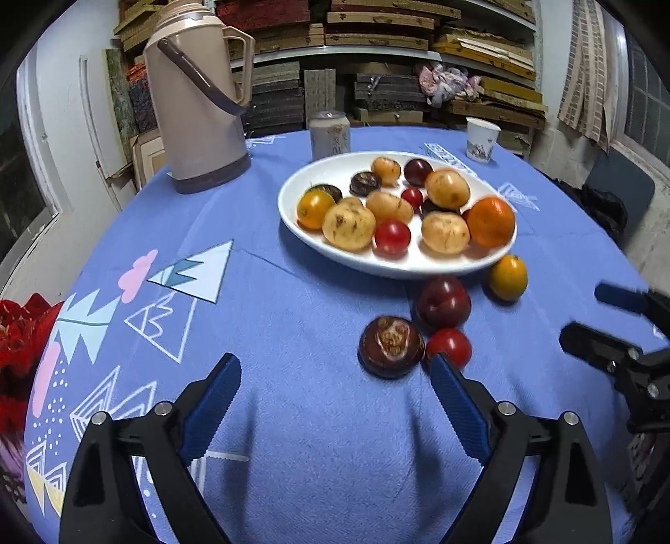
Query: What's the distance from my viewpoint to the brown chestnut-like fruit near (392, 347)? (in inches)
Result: 6.0 in.
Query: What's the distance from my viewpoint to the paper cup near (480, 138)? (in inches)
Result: 15.3 in.
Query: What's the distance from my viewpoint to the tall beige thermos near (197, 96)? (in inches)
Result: 10.7 in.
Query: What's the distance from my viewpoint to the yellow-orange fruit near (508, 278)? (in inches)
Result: 6.9 in.
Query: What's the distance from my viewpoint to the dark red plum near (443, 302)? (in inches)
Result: 6.3 in.
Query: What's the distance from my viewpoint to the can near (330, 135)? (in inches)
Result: 13.6 in.
